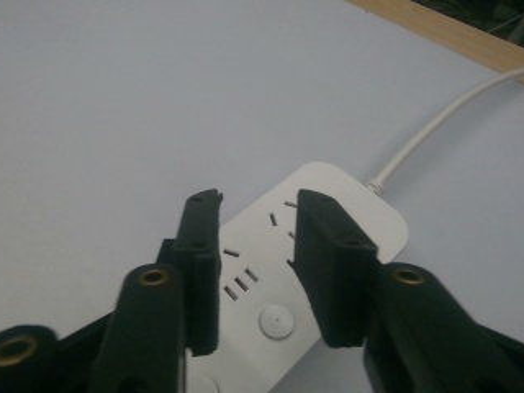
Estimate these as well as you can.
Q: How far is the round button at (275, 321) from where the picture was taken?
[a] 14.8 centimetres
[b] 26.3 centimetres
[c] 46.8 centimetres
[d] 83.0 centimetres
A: a
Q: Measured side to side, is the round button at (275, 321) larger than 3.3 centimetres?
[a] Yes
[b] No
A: b
